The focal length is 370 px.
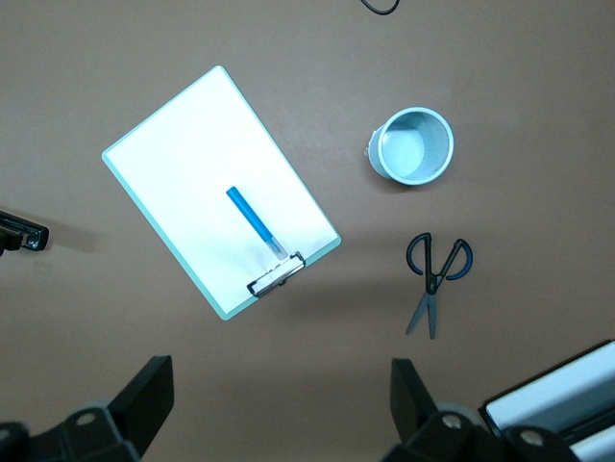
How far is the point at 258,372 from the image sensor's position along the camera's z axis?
58.5 centimetres

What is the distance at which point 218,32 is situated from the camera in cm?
52.0

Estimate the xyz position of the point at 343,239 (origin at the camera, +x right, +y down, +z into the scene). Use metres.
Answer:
(0.050, 0.010, 0.554)

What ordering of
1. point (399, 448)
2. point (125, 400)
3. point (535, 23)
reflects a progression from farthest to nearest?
point (535, 23)
point (125, 400)
point (399, 448)

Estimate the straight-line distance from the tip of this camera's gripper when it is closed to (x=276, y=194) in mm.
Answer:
401

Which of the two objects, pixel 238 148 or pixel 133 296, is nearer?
pixel 238 148

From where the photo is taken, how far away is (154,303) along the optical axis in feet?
1.88

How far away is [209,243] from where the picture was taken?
557 mm

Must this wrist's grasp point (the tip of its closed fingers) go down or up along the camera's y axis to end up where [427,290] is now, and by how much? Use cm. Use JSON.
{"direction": "down", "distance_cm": 2.7}

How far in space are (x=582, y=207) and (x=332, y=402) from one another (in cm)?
47.9

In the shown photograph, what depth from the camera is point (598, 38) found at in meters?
0.51

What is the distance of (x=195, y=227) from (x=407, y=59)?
390 millimetres

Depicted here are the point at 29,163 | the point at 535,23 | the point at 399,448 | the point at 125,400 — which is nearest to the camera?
the point at 399,448

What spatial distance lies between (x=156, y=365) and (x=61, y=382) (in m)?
0.60

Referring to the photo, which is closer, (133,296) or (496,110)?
(496,110)

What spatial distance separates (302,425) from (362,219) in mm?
344

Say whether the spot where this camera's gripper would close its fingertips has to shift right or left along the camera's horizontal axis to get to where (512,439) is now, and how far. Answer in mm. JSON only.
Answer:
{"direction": "right", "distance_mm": 64}

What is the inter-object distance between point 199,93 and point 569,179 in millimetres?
549

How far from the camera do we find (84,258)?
566 mm

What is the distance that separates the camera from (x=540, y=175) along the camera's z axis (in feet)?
1.76

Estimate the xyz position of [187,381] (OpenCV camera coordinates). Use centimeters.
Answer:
(-19.4, 23.7, 58.9)

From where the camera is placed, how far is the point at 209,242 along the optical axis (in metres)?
0.56

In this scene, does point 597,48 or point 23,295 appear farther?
point 23,295

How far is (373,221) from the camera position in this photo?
550 mm

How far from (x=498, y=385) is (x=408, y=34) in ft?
1.78

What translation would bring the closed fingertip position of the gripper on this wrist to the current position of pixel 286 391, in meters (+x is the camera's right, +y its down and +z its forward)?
(-0.026, 0.192, 0.424)

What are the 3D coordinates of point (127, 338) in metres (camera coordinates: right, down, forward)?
(-0.287, 0.166, 0.582)
